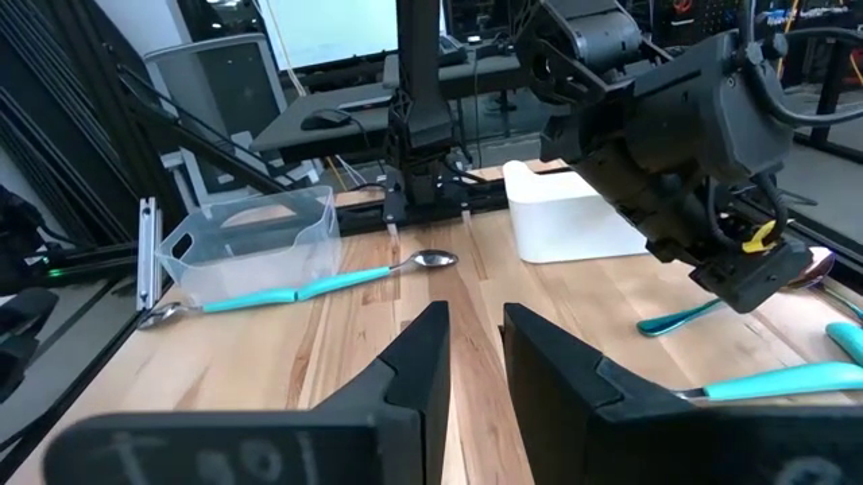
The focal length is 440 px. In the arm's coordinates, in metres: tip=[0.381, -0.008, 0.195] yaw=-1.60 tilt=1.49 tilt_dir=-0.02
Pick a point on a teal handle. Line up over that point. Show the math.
Teal handle: pixel (825, 376)
Going straight down, the gripper lands: below the image
Error right in the image ≈ 0.231 m
Error up in the image ≈ 0.139 m
Image right, in the arm's axes = (cos(yaw), sin(yaw)) = (cos(-1.60), sin(-1.60)) = (-0.029, -1.000)
Image up, in the arm's axes = (-sin(yaw), cos(yaw)) = (1.000, -0.029)
Move = error right * image right + error up * image up = 0.231 * (-0.029, -1.000) + 0.139 * (1.000, -0.029) = (0.132, -0.235) m
New position = tip + move = (0.381, -0.008) + (0.132, -0.235) = (0.513, -0.243) m
Length of the move = sqrt(0.132^2 + (-0.235)^2) = 0.270 m
Lined up to begin with (within 0.02 m)? 0.270 >= 0.02, so no
